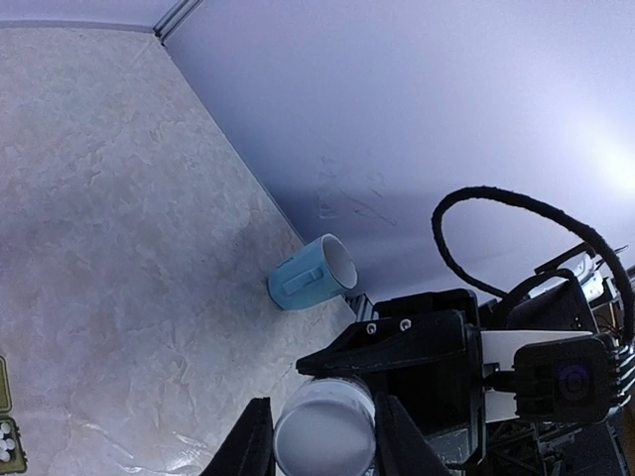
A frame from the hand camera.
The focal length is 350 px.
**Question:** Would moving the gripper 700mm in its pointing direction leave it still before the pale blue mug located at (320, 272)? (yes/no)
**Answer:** no

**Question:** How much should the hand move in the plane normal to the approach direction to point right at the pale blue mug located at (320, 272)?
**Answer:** 3mm right and 147mm down

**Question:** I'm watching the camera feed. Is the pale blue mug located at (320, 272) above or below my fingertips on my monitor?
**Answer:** above

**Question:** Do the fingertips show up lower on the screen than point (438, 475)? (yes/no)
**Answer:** no

